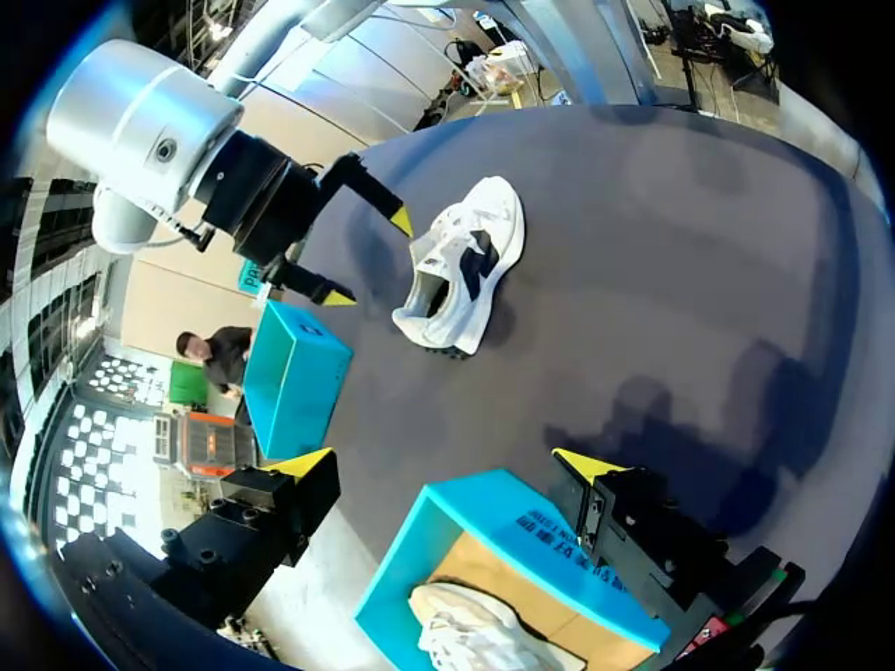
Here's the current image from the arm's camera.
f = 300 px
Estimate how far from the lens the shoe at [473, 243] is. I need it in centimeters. 37.3 centimeters
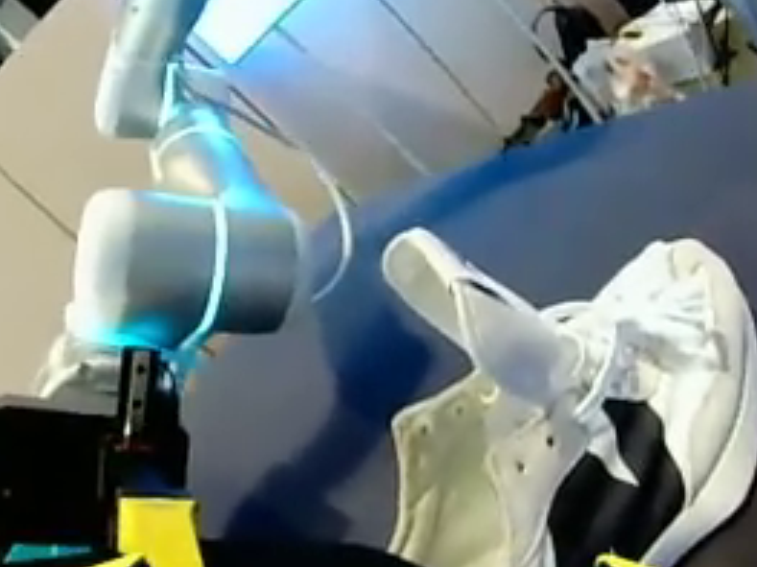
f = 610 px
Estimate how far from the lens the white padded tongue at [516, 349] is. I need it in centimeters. 19.6 centimeters
